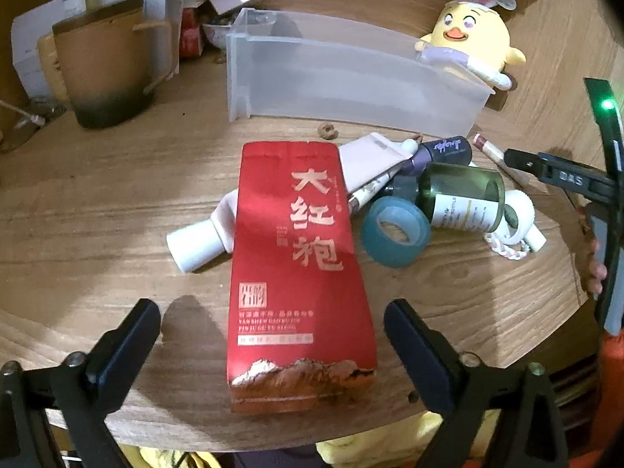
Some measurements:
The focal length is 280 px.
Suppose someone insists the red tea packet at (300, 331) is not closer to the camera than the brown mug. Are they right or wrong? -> Wrong
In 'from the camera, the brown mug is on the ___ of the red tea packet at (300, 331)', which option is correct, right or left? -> Left
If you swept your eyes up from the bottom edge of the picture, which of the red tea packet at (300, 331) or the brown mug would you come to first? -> The red tea packet
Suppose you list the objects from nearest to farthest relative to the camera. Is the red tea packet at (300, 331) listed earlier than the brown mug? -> Yes
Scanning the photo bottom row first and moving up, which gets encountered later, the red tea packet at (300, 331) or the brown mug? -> The brown mug
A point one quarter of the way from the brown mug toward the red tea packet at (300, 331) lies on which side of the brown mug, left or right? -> Right
